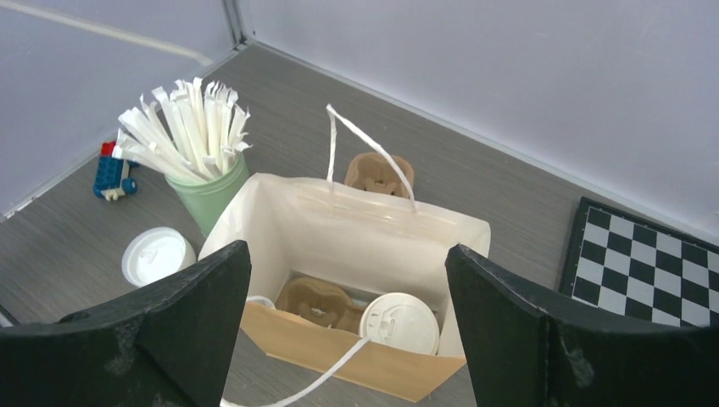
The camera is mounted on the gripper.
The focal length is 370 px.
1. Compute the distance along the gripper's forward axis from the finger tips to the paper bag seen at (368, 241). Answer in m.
0.141 meters more.
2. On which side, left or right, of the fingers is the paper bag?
It's right for the paper bag.
